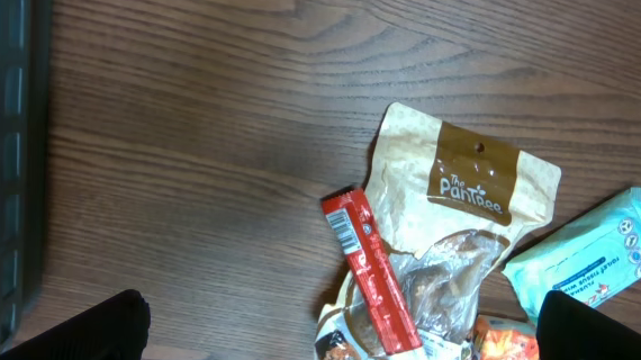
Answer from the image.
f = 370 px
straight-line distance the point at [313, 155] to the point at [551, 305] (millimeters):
204
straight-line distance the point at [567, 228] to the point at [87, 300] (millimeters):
388
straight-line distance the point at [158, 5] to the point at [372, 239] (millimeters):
216
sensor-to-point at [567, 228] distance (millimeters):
291
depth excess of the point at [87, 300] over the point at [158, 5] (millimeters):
43
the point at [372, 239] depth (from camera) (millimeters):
268
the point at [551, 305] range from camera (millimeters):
83
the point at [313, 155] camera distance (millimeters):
272
